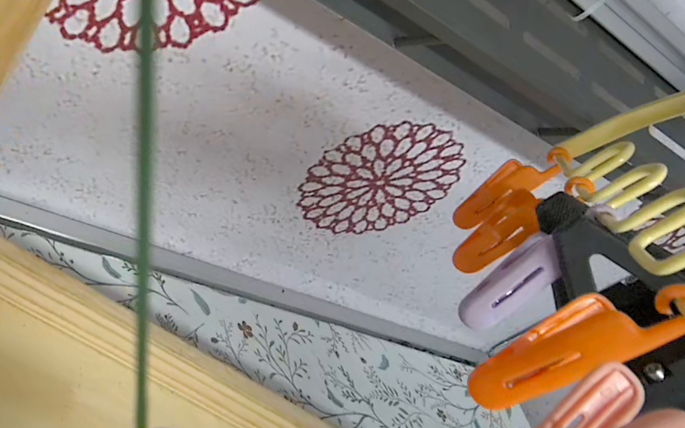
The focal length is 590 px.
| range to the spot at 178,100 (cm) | 46.5 |
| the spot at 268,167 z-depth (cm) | 56.5 |
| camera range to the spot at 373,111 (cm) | 55.7 |
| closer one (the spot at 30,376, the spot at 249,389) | spot at 30,376 |
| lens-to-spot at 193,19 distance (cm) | 41.2 |
